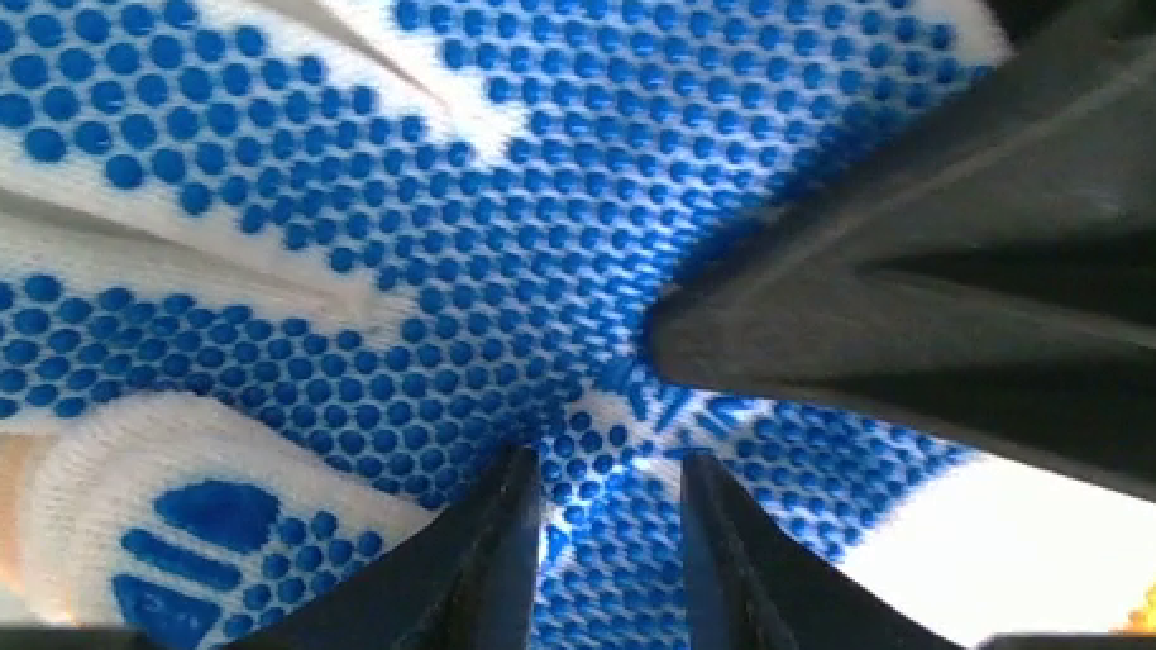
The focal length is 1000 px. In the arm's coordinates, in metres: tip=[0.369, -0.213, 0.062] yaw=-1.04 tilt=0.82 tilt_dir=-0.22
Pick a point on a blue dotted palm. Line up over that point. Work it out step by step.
Blue dotted palm: at (585, 125)
Going straight down, the gripper lands at: (608, 472)
Offset right in the picture ≈ -0.008 m
Offset up in the picture ≈ 0.052 m
Picture right, in the arm's axes = (cos(yaw), sin(yaw)) = (cos(-1.04), sin(-1.04)) = (0.506, -0.862)
Picture up, in the arm's axes = (-sin(yaw), cos(yaw)) = (0.862, 0.506)
Move = offset right × picture right + offset up × picture up = -0.008 × (0.506, -0.862) + 0.052 × (0.862, 0.506) = (0.041, 0.033) m
Goal = tip + move = (0.369, -0.213) + (0.041, 0.033) = (0.410, -0.180) m
Length of the move = √(0.041² + 0.033²) = 0.053 m
Lined up before moving (within 0.02 m)? 0.053 ≥ 0.02, so no
